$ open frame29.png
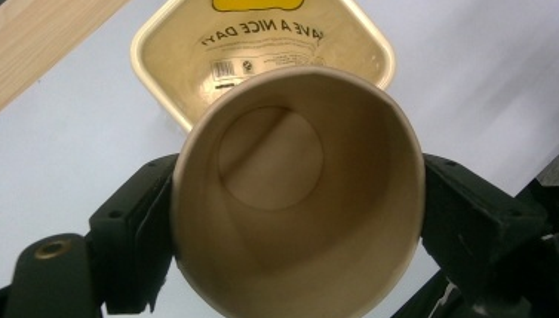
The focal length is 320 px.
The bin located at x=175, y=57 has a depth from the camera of 294 mm.
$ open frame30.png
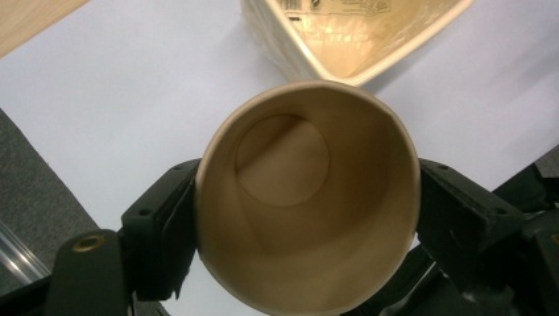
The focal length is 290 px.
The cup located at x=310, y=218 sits 132 mm from the camera.
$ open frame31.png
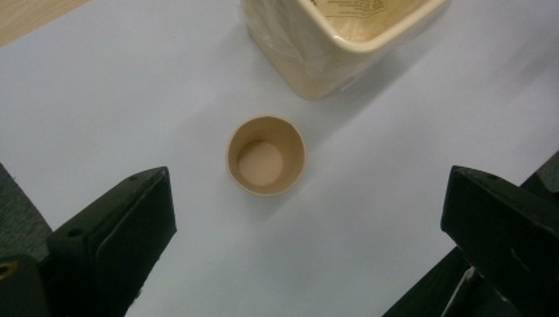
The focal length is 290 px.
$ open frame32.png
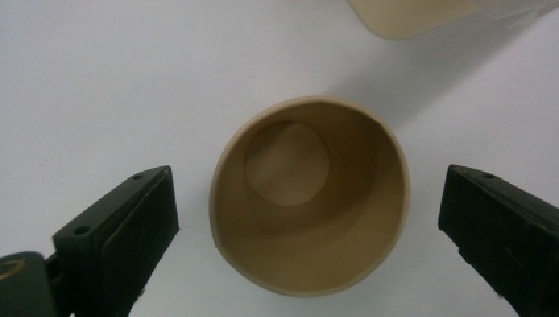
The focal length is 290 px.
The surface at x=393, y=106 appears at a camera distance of 182 mm.
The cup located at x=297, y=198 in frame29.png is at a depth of 159 mm.
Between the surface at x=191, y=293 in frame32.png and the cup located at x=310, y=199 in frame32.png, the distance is 102 mm.
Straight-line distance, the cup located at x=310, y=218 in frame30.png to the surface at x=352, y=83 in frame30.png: 136 mm.
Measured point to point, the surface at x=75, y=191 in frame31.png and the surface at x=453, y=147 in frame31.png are 457 mm apart.
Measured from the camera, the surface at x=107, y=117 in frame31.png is 317 mm away.
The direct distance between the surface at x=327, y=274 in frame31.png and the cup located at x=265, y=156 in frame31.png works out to 155 mm.
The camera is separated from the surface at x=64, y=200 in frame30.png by 1033 mm.
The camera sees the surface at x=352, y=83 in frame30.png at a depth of 227 mm.
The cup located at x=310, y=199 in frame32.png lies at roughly 181 mm from the camera.
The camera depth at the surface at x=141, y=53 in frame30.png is 347 mm.
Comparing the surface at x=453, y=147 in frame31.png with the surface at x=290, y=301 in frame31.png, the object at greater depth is the surface at x=453, y=147 in frame31.png.
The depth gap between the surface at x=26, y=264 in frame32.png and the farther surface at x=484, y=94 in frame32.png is 131 mm.
